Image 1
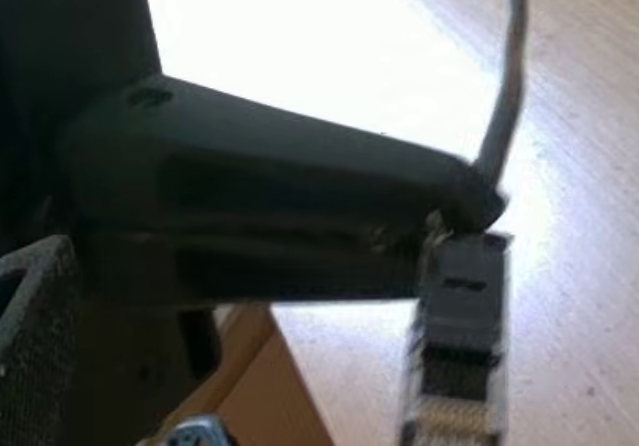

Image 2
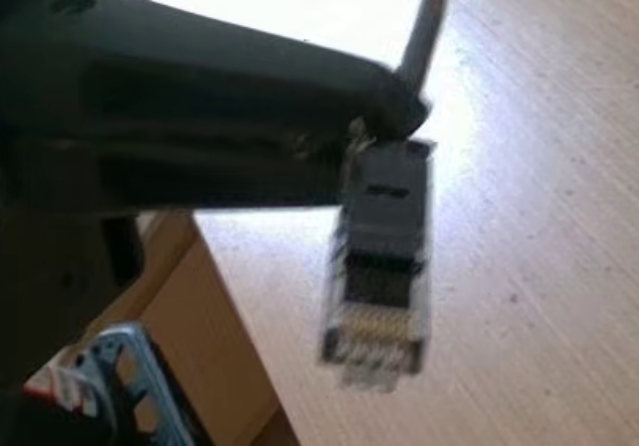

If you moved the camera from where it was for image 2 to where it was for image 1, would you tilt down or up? up
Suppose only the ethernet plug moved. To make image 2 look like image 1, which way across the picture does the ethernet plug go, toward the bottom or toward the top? toward the bottom
